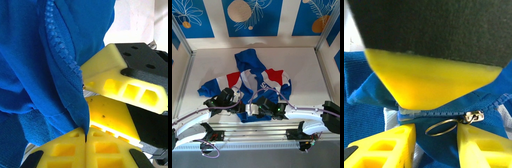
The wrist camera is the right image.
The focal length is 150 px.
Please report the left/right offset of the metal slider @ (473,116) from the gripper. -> Right: 2.2 cm
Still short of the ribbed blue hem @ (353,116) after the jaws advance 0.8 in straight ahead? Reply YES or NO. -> YES
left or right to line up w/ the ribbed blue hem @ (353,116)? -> Left
